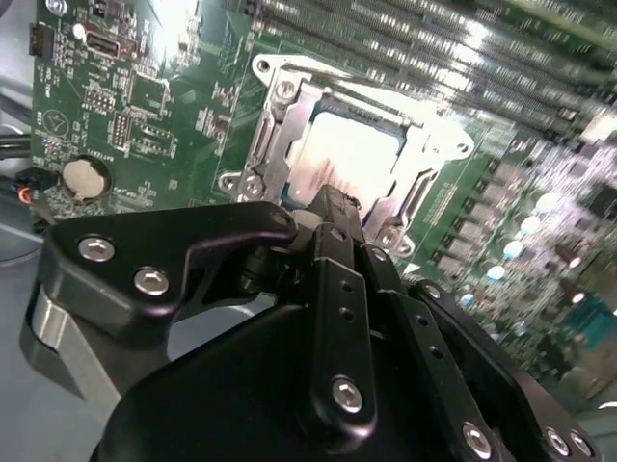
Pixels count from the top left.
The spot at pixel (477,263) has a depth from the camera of twenty centimetres.
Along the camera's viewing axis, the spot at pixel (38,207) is nineteen centimetres out.
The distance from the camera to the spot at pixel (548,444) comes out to eight centimetres.
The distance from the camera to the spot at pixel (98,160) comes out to nineteen centimetres.
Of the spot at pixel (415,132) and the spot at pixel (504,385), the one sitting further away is the spot at pixel (415,132).
